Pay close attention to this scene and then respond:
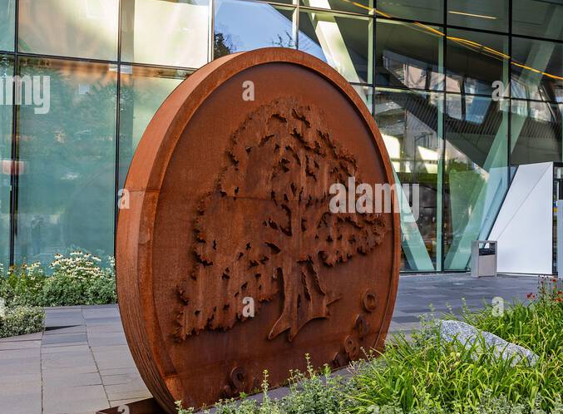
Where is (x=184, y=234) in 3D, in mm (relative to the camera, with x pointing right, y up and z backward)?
(-769, -221, -6144)

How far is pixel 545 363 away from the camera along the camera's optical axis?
5.77 metres

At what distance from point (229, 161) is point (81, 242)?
37.3ft

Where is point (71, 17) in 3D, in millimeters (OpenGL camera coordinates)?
(-4625, 4200, -17561)

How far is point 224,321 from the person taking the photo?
6430 millimetres

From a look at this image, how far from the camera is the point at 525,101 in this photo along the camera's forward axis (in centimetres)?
2185

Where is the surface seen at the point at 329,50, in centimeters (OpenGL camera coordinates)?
(128, 407, -1959)

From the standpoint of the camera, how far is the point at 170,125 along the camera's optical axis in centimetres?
601

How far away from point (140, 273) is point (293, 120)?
2.36 m

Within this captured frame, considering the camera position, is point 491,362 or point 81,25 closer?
point 491,362

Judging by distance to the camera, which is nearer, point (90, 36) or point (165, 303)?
point (165, 303)

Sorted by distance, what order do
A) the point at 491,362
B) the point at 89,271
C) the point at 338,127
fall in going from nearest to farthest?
the point at 491,362 → the point at 338,127 → the point at 89,271

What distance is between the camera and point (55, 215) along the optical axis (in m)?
17.1

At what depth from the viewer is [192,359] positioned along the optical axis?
20.2ft

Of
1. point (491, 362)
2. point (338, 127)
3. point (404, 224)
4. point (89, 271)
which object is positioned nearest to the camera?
point (491, 362)

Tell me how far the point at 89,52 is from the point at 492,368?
14.1 metres

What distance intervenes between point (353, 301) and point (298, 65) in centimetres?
257

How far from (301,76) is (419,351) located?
3.05 meters

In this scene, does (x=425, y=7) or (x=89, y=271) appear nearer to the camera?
(x=89, y=271)

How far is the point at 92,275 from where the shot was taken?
15890 millimetres

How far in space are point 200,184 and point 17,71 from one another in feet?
39.9

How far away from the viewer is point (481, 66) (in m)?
21.2

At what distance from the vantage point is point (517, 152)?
71.5ft
